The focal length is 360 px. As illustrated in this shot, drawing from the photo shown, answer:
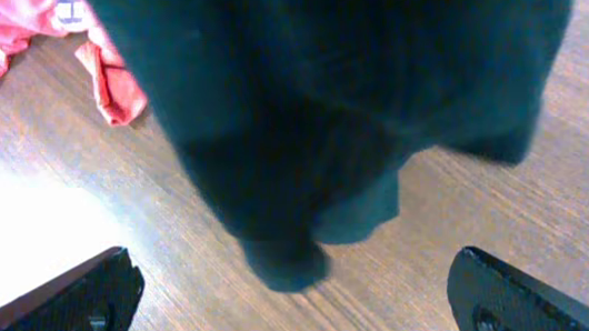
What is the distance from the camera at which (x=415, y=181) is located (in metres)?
0.316

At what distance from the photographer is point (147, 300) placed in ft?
1.006

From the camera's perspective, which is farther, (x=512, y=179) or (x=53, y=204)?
(x=53, y=204)

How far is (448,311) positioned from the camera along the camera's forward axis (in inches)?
10.87

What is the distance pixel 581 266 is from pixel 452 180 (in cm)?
11.3

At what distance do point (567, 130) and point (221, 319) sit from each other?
0.340 m

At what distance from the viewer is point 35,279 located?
326 millimetres

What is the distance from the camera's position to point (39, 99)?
0.401 m

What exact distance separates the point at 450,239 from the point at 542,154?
112 mm

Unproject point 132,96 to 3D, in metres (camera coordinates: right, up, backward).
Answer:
(-0.167, 0.072, -0.373)

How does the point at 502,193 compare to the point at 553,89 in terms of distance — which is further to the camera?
the point at 553,89

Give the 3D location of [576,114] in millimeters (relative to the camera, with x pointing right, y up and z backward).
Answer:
(250, 45, -320)

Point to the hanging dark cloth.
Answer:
(318, 107)

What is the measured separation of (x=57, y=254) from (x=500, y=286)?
0.374 m

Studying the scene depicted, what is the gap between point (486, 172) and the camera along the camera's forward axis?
0.312 m

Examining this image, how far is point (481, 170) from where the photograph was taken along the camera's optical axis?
313mm

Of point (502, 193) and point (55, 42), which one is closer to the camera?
point (502, 193)

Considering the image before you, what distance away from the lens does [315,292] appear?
29.2cm
